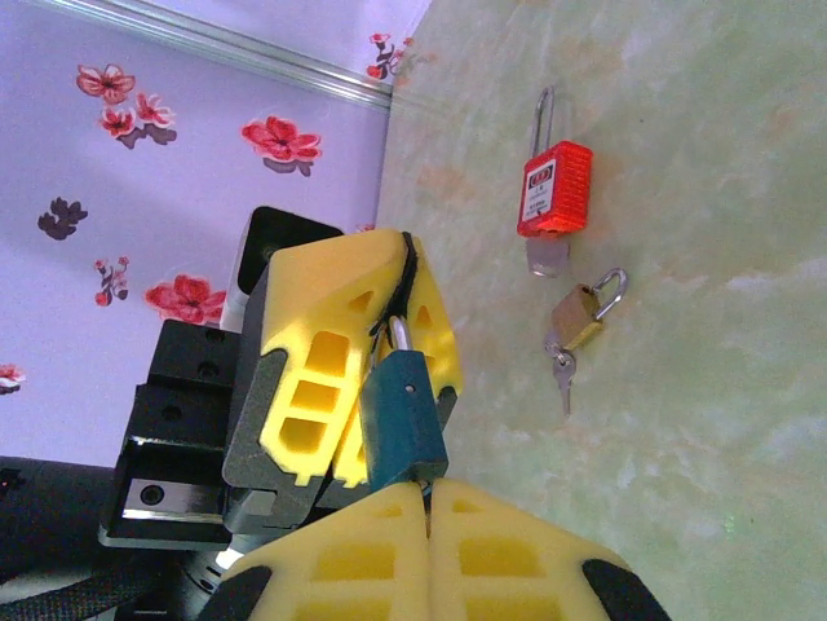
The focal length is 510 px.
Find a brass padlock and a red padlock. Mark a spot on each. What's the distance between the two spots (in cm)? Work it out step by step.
Brass padlock: at (578, 316), depth ≈ 24.8 cm
Red padlock: at (558, 174), depth ≈ 26.9 cm
Gap across the image ≈ 7.6 cm
Depth gap = 26.9 - 24.8 = 2.1 cm
Distance = √(gap across the image² + depth gap²) = √(7.6² + 2.1²) = 7.9 cm
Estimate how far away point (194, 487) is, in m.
0.143
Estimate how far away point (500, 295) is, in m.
0.346
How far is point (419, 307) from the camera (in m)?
0.118
